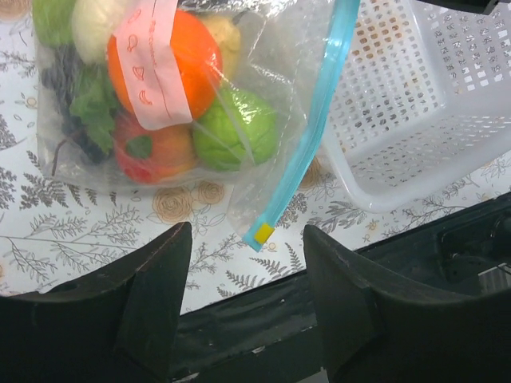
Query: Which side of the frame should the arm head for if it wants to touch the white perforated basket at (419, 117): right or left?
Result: right
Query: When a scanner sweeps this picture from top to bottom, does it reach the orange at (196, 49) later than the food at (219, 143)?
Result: no
